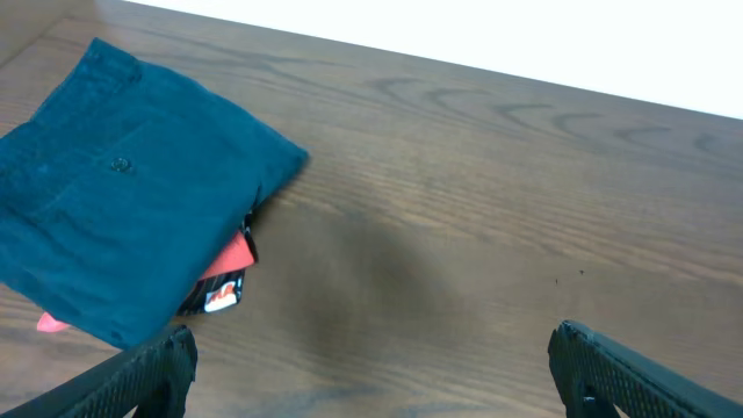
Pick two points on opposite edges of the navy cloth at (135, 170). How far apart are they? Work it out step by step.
Real size ≈ 24.6 cm
Endpoints: (27, 297), (206, 89)
Size in the image = √((206 - 27)² + (297 - 89)²) = 274 px
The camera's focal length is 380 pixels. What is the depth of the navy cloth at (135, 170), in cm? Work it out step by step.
Distance = focal length × real size / size in the image = 380 × 24.6 / 274 = 34.1 cm
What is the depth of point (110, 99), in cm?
38.6
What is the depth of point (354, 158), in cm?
50.3
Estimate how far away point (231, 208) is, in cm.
34.8
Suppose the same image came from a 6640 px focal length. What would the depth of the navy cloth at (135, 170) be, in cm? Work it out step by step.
Distance = focal length × real size / size in the image = 6640 × 24.6 / 274 = 596.1 cm
